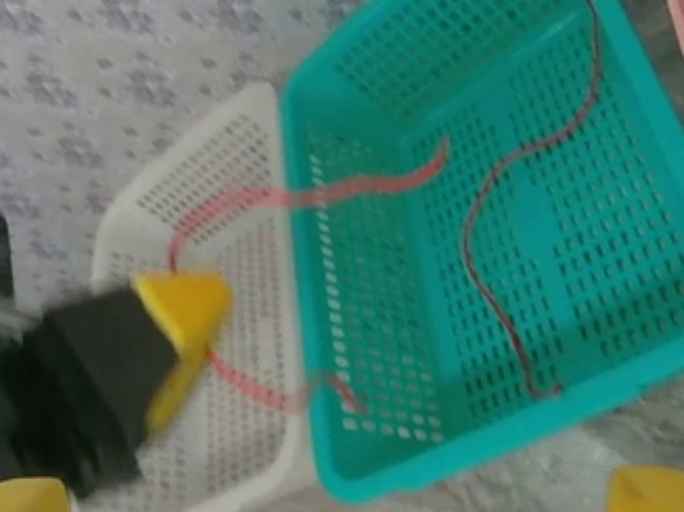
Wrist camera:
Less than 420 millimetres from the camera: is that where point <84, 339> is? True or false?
True
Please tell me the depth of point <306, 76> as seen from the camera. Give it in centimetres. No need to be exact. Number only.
64
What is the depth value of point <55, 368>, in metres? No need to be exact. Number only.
0.30
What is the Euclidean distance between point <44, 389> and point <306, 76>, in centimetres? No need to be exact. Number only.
40
